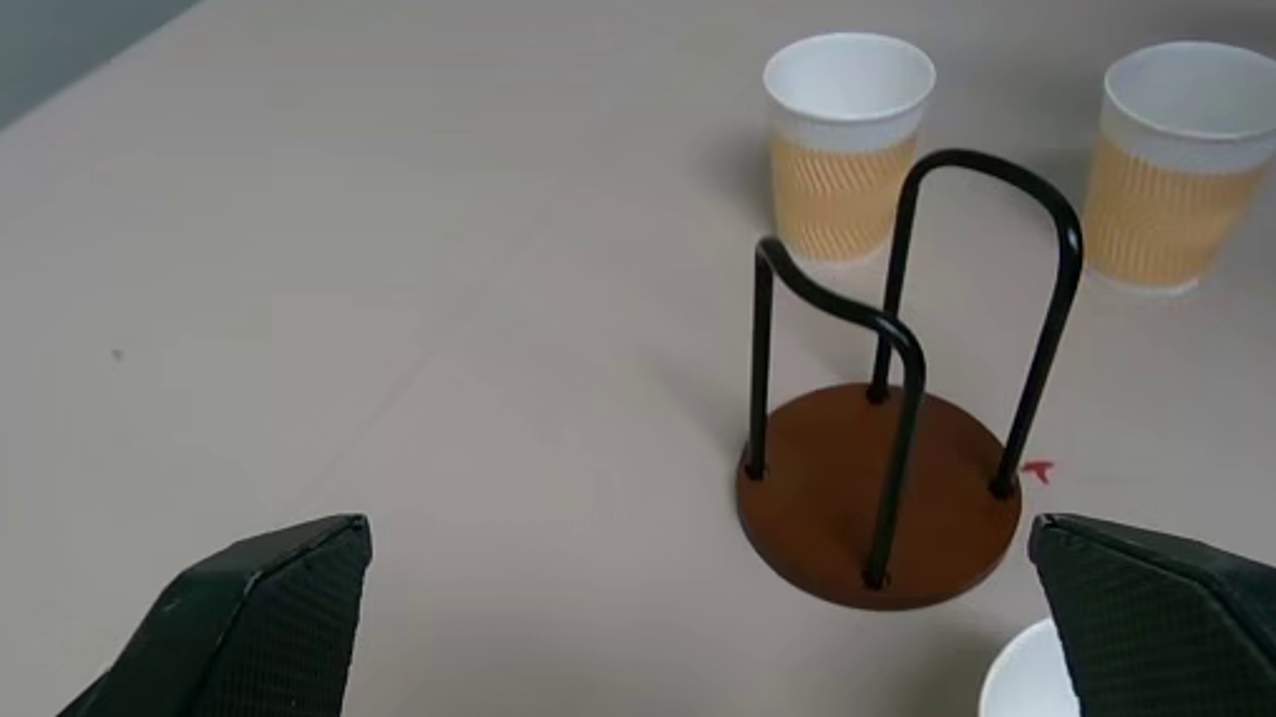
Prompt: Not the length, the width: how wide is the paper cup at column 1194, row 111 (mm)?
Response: 66

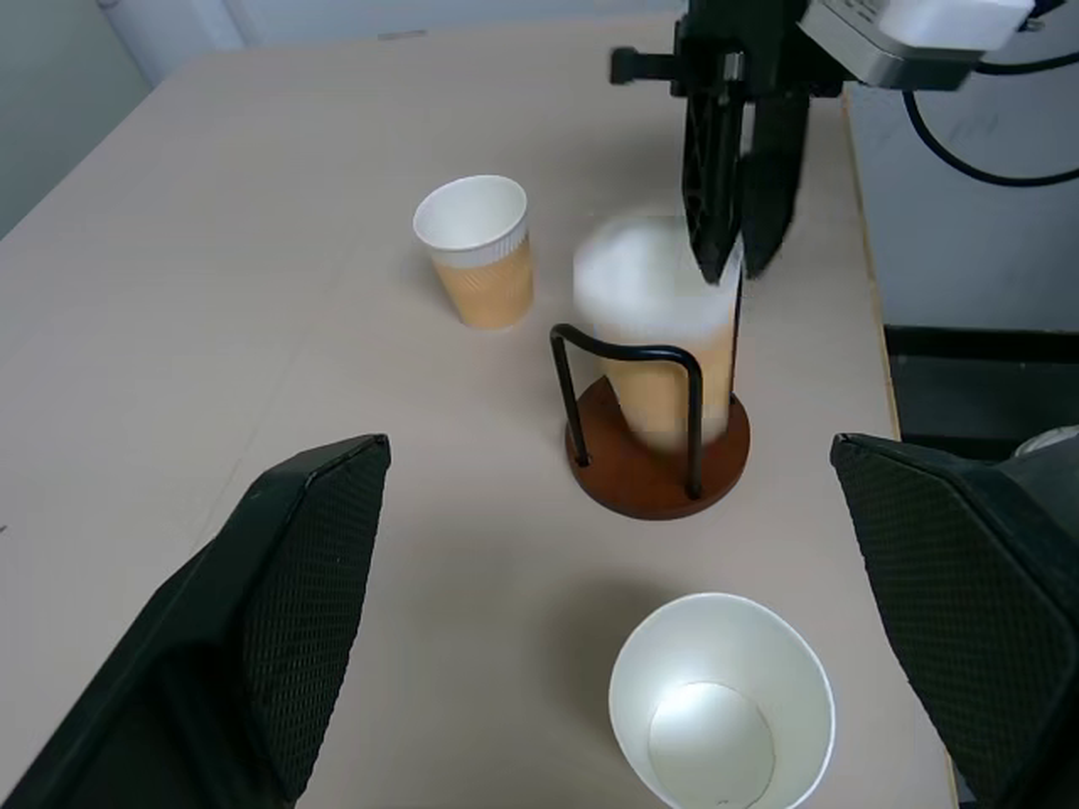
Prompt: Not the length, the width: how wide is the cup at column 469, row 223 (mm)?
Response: 60

